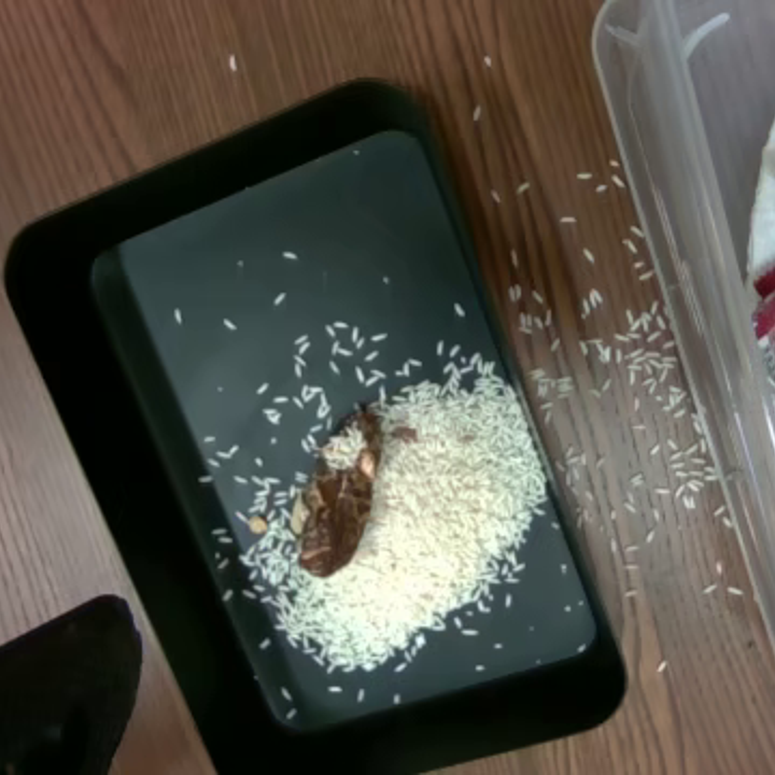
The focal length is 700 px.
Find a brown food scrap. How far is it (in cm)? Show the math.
Location: (336, 498)
Opposite edges: (312, 482), (371, 502)
Span in the image = sqrt((371 - 312)**2 + (502 - 482)**2) = 62 px
True span ~ 2.7 cm
Depth = focal length * true span / span in the image = 700 * 2.7 / 62 = 30.5 cm
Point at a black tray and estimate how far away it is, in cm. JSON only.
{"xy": [151, 386], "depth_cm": 31.9}
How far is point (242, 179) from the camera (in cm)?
29.2
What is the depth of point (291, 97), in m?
0.295
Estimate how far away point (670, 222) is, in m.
0.286
